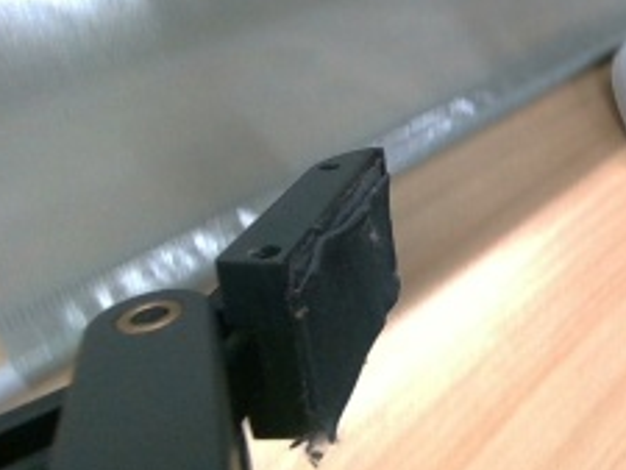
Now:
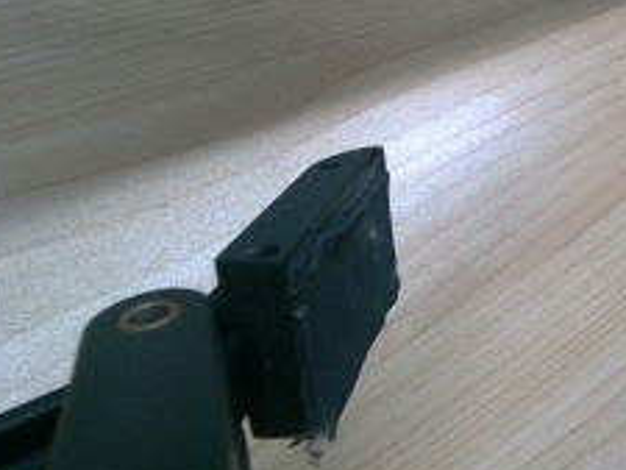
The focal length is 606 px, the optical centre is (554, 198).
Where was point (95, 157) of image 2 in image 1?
out of view
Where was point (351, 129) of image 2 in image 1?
hidden
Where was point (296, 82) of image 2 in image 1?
hidden
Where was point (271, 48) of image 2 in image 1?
hidden
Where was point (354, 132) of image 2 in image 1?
hidden
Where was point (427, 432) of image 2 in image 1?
out of view
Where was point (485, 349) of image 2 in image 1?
out of view
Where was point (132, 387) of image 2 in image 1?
on the gripper
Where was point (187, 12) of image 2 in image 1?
hidden
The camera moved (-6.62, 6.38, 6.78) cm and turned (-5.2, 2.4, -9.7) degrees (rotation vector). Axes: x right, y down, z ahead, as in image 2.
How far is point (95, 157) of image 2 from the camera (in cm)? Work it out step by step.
Match in image 1: out of view, so can't triangulate
Depth by eye ≈ 13.7 cm
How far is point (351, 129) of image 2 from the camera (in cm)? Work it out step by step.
Match in image 1: hidden, so can't triangulate
Depth by eye ≈ 16.8 cm
